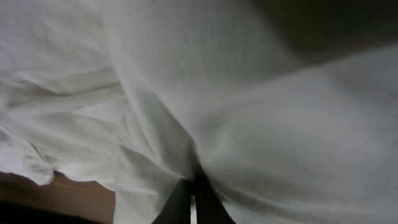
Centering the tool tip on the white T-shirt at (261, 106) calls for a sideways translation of 2.6 cm right.
